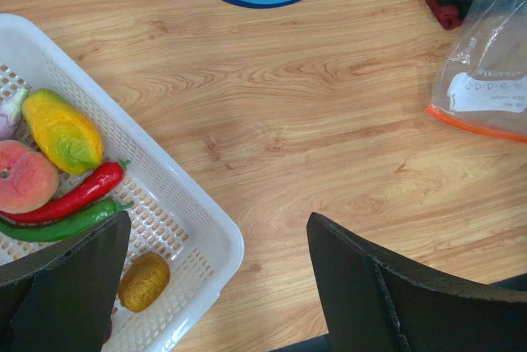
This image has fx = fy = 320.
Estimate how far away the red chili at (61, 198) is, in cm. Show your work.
True size ≈ 13.9 cm
Edges: (12, 219), (124, 173)
Size in pixels = √((124 − 12)² + (219 − 173)²) = 121 px
Depth = focal length × true size / size in pixels = 320 × 13.9 / 121 = 36.8 cm
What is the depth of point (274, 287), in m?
0.434
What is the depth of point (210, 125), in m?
0.431
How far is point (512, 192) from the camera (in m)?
0.493
